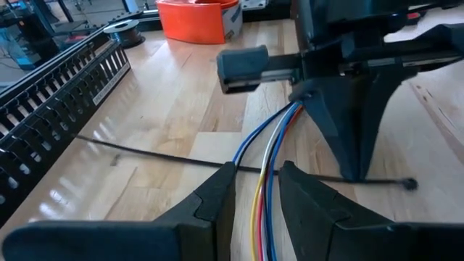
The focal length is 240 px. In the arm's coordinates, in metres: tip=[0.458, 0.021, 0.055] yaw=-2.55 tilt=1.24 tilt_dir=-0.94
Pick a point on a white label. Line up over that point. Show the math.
White label: pixel (109, 87)
Going straight down, the gripper lands at: (261, 239)
Gap right in the image ≈ -0.187 m
Gap up in the image ≈ 0.211 m
Image right, in the arm's axes = (cos(yaw), sin(yaw)) = (cos(-2.55), sin(-2.55)) = (-0.830, -0.558)
Image up, in the arm's axes = (-sin(yaw), cos(yaw)) = (0.558, -0.830)
Move = gap right × image right + gap up × image up = -0.187 × (-0.830, -0.558) + 0.211 × (0.558, -0.830) = (0.273, -0.071) m
Goal = tip + move = (0.458, 0.021) + (0.273, -0.071) = (0.731, -0.050) m
Distance to move = √(0.273² + (-0.071)²) = 0.282 m
Lined up already (within 0.02 m)? 0.282 ≥ 0.02, so no
